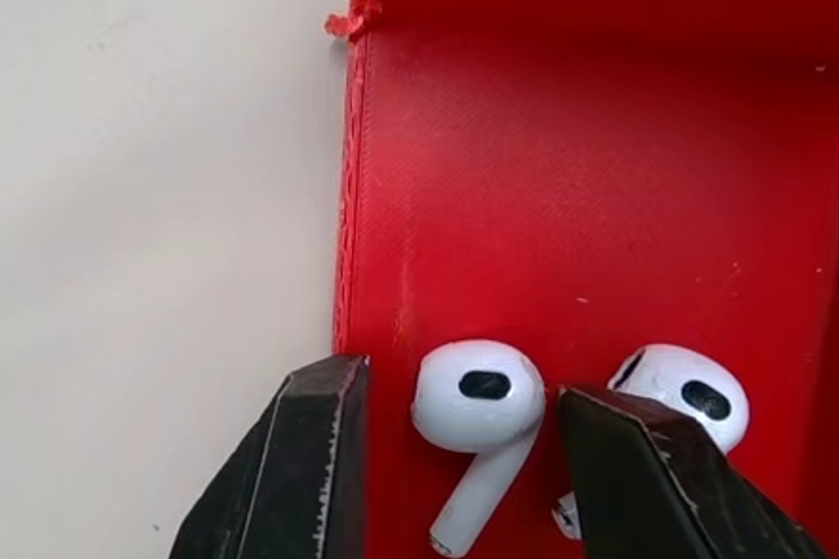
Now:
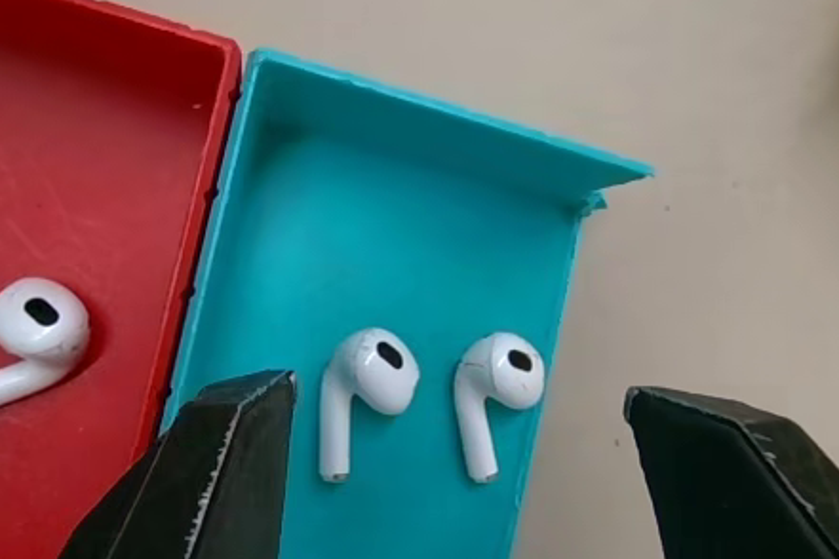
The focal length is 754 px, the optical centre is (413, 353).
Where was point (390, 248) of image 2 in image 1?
out of view
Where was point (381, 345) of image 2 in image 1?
moved
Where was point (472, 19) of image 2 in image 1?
out of view
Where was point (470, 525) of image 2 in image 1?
out of view
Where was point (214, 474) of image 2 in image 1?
on the gripper
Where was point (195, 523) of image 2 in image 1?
on the gripper
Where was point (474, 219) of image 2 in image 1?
out of view
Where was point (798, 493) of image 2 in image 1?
on the gripper
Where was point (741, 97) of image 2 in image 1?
out of view
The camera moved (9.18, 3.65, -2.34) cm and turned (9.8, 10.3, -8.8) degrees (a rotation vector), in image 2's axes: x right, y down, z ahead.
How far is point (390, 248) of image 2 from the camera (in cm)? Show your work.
Same point in image 1: out of view, so can't triangulate
Estimated depth ≈ 14.3 cm
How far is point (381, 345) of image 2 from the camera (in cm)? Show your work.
Same point in image 1: it moved, so can't triangulate
Estimated depth ≈ 13.7 cm
